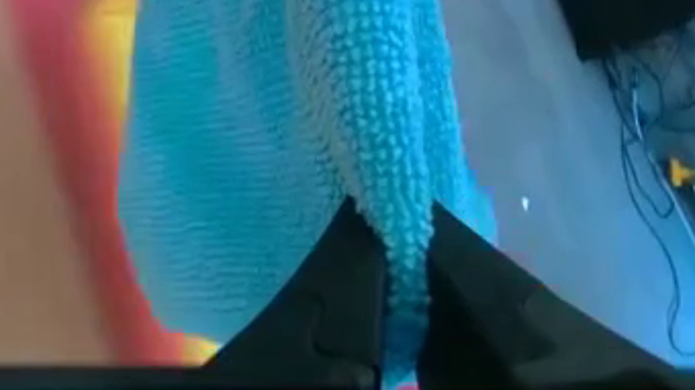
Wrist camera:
1. If I'm looking through this camera, how far away is the spot at pixel (620, 195)? Tell me briefly.
268 cm, roughly.
2. which is nearer, the spot at pixel (152, 223) or the spot at pixel (301, 29)
Tell me briefly.
the spot at pixel (301, 29)
3. Of the cloth near (352, 68) and the spot at pixel (595, 164), which sits deeper in the scene? Answer in a sentence.
The spot at pixel (595, 164), it's more distant.
4. what is distance of the spot at pixel (297, 192) to the camera
Answer in a sentence.
The depth is 12 cm.
5. Can you tell how far the spot at pixel (373, 121) is from the camera? Answer in a sentence.
Its depth is about 10 cm.
6. Distance of the spot at pixel (178, 105) from the lens? Tell me briefly.
Somewhere near 15 cm.
7. How far off is the spot at pixel (178, 105) from the cloth near (352, 68)? Tell me briefly.
Close to 7 cm.
8. Kindly provide the distance between the spot at pixel (373, 121) and the spot at pixel (595, 164). Answer in a sentence.
They're about 267 cm apart.
